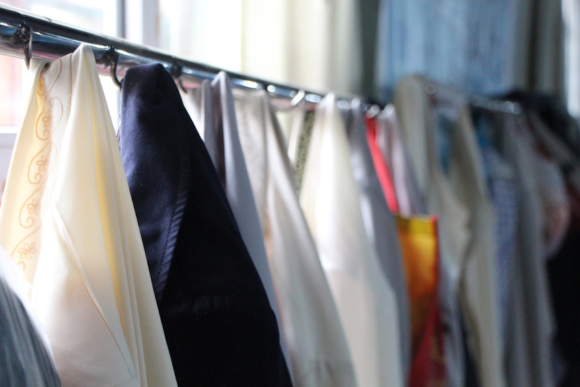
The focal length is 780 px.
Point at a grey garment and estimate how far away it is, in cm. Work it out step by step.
Pixel: (380, 223)
Endpoints: (352, 103), (406, 376)
Size in the image = √((406 - 352)² + (376 - 103)²) = 278 px
Actual size ≈ 47.0 cm
Depth = focal length × actual size / size in the image = 780 × 47.0 / 278 = 131.9 cm
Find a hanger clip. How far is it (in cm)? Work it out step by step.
Pixel: (23, 42)
Endpoints: (20, 24), (29, 68)
Size in the image = √((29 - 20)² + (68 - 24)²) = 45 px
Actual size ≈ 5.0 cm
Depth = focal length × actual size / size in the image = 780 × 5.0 / 45 = 86.7 cm
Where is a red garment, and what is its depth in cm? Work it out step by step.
Pixel: (381, 166)
Endpoints: (367, 117), (395, 212)
Size in the image = √((395 - 367)² + (212 - 117)²) = 99 px
Actual size ≈ 18.8 cm
Depth = focal length × actual size / size in the image = 780 × 18.8 / 99 = 148.1 cm
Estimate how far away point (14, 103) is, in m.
1.334
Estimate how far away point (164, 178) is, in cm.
92.4
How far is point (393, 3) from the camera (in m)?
1.897
